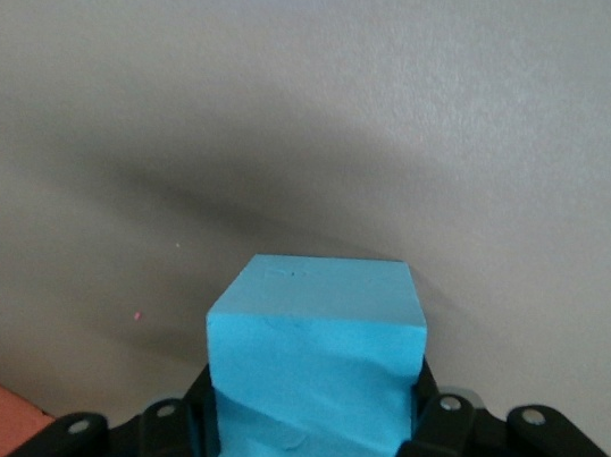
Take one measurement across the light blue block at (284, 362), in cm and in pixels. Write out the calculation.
Real size ≈ 6.0 cm
Edge pixels: (210, 362), (421, 362)
Size in pixels = 421 - 210 = 211 px
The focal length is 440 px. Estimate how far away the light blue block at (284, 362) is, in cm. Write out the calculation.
Depth = focal length · real size / size in pixels = 440 · 6.0 / 211 = 12.5 cm
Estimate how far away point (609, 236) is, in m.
0.17
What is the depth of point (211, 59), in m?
0.16
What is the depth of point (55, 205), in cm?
17.0
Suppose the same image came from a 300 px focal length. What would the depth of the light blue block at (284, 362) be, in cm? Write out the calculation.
Depth = focal length · real size / size in pixels = 300 · 6.0 / 211 = 8.5 cm
